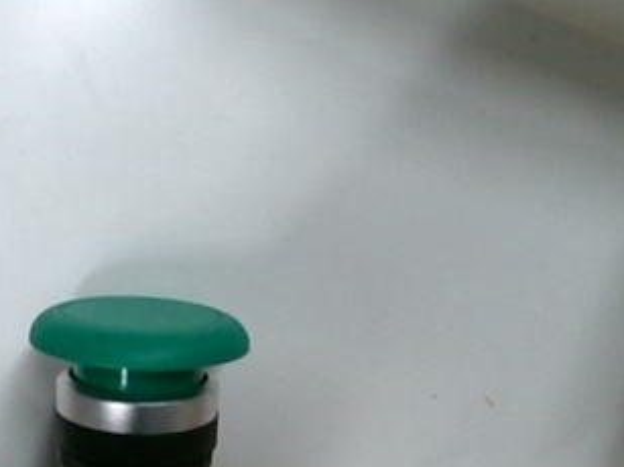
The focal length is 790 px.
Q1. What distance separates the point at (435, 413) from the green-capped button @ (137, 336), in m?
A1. 0.095 meters

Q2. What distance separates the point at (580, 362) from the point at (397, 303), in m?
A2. 0.048 meters

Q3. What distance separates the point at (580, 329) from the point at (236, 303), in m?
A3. 0.084 meters

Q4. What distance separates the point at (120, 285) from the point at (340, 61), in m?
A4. 0.071 meters

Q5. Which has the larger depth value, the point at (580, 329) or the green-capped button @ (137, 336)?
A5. the point at (580, 329)

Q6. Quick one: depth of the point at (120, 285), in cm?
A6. 17.2 centimeters

